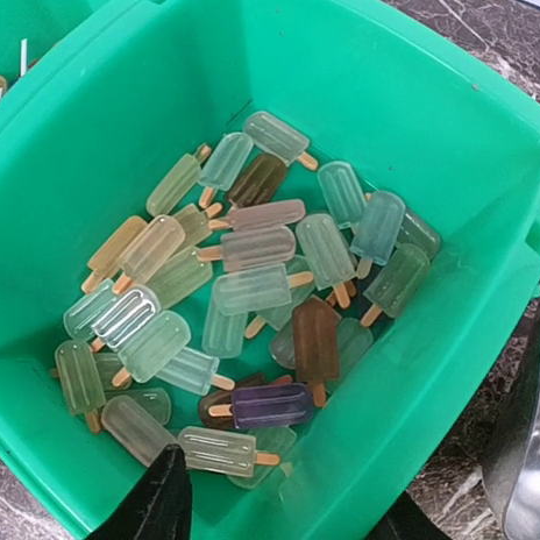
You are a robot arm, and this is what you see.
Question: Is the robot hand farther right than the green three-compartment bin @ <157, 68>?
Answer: Yes

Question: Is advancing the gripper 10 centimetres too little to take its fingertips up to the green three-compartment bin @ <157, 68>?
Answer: No

